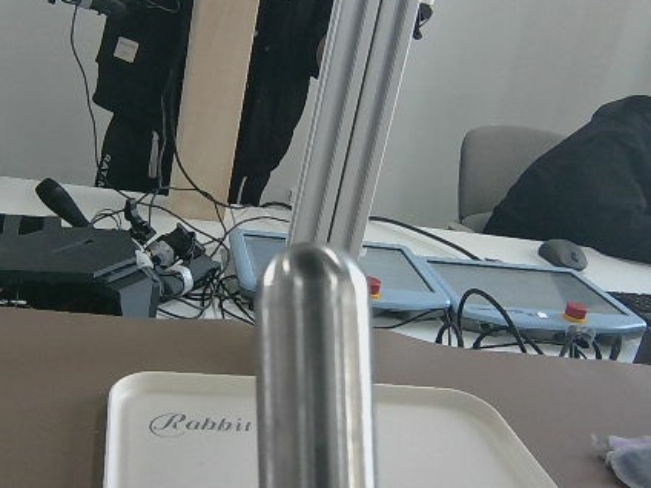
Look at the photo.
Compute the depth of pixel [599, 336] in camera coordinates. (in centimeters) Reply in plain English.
The distance from the camera to pixel [599, 336] is 104 centimetres.
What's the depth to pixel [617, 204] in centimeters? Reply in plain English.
From the lens, pixel [617, 204] is about 154 centimetres away.
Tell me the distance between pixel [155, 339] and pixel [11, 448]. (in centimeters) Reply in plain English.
Going straight from pixel [155, 339] to pixel [11, 448] covers 18 centimetres.
